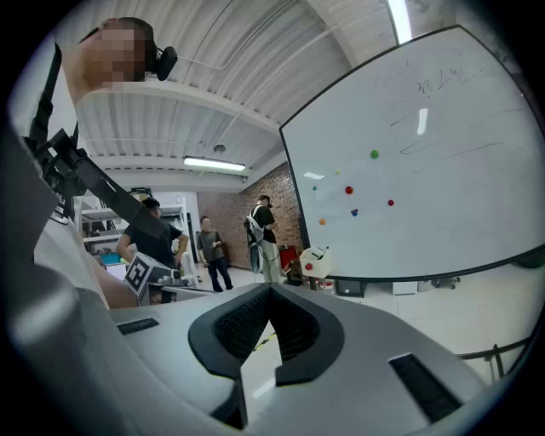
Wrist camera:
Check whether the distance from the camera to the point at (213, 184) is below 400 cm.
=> yes
